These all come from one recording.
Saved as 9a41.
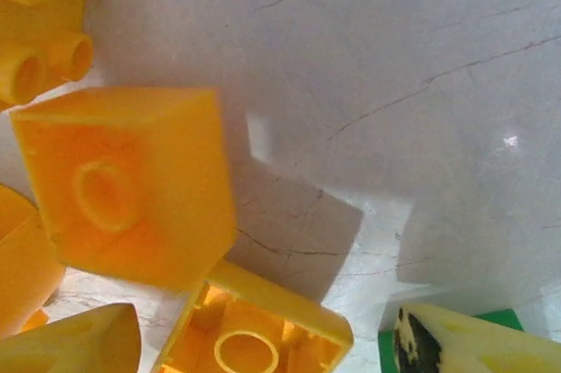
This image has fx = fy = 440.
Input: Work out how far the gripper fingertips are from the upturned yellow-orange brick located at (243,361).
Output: 0.009 metres
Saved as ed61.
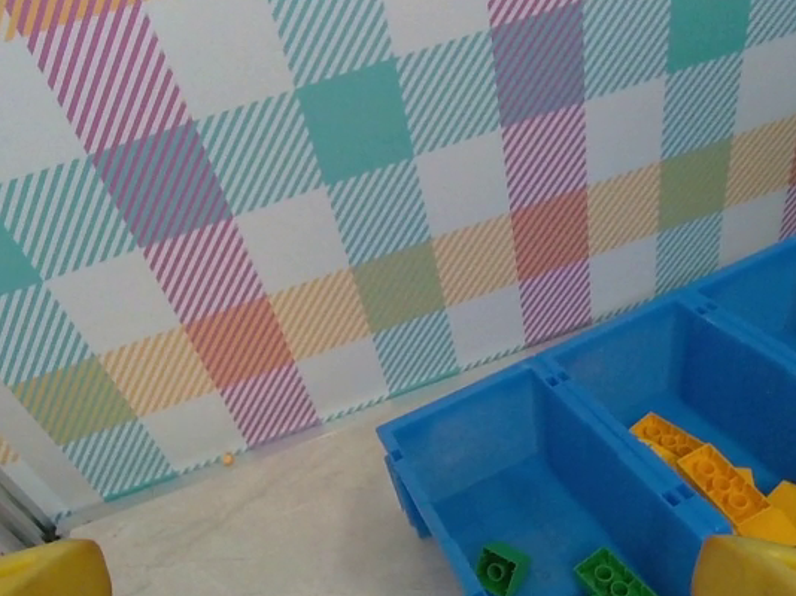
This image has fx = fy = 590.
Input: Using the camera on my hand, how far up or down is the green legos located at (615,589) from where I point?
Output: down: 0.276 metres
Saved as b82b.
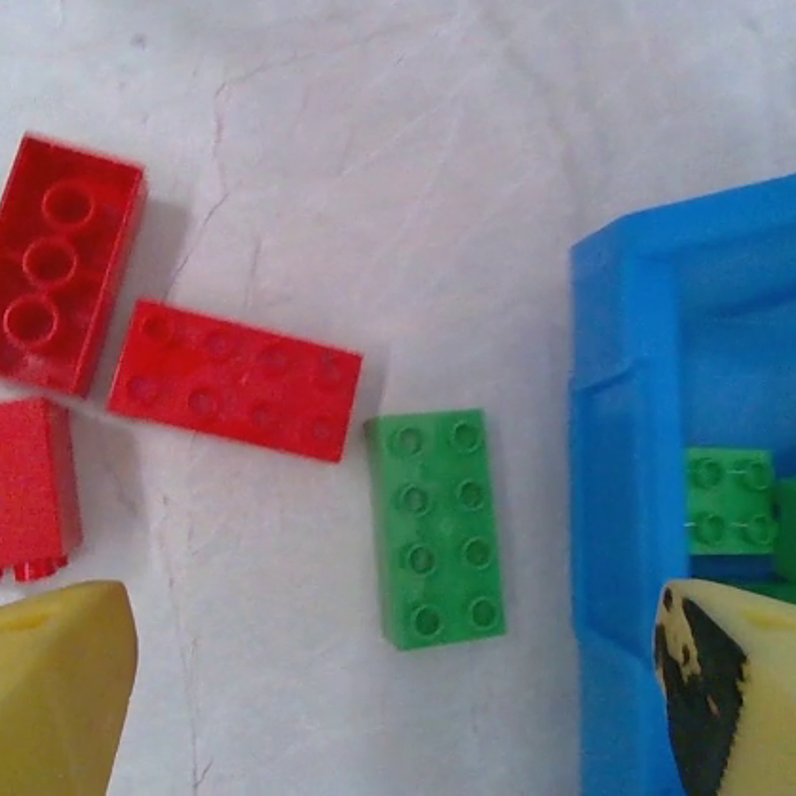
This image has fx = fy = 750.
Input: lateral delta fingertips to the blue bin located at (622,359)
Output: right: 0.060 metres
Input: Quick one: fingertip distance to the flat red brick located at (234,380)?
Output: 0.117 metres
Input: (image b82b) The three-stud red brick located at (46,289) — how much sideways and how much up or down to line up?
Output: left: 0.089 metres, up: 0.000 metres
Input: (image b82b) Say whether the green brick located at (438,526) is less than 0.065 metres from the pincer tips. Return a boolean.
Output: false
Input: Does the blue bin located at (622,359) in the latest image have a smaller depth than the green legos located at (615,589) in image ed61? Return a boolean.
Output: true
